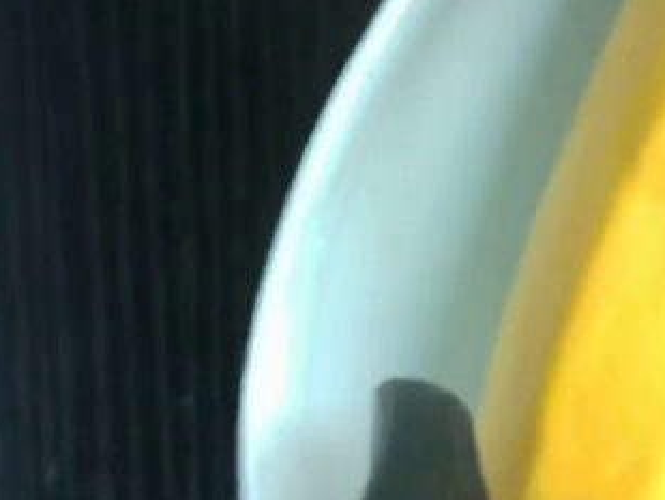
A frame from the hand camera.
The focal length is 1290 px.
Find the real distance, not the image one, between point (445, 262) and point (367, 162). Answer in meters.
=> 0.014
Depth of point (518, 82) from the viewer (meters)?
=> 0.139
Could you tell me how far apart point (518, 82) and point (479, 78) really are (meters)?
=> 0.004
I want to know how far point (479, 78) is from the camera. Answer in meters.
=> 0.139
Please report the distance between the lens and point (357, 464). Answer in meters.
=> 0.153
